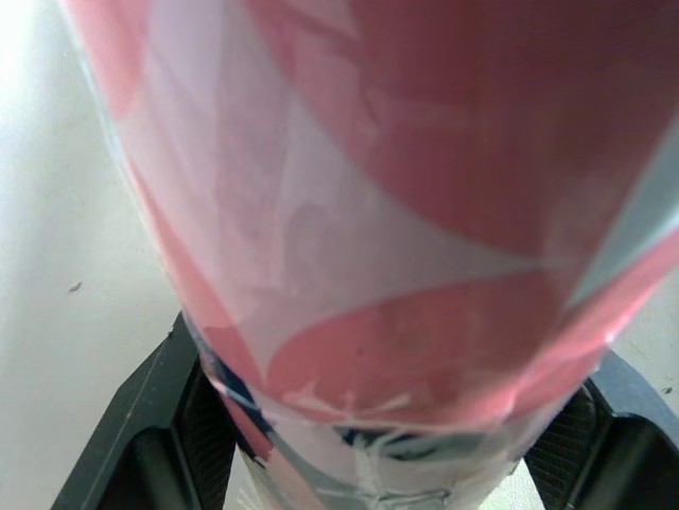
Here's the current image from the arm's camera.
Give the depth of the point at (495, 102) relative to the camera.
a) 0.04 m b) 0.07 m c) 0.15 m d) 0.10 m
a
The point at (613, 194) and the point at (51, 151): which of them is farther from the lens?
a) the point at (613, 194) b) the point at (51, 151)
b
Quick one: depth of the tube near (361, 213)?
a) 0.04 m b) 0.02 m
a
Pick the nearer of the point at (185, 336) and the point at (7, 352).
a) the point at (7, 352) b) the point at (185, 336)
b
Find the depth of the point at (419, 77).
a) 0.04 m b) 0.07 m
a
